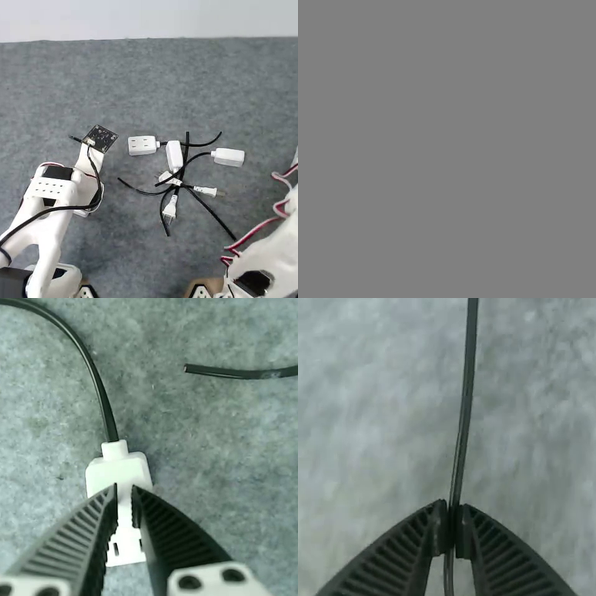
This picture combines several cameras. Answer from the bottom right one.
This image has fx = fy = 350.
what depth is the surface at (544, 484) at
139 mm

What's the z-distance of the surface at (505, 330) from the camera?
138 mm

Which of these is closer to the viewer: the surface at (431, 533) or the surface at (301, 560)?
the surface at (431, 533)

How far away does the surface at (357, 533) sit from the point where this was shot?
138 mm

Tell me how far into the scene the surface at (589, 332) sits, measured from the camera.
138 mm

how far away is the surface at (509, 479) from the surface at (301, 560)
86 mm

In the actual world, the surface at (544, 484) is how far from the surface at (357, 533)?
77 mm

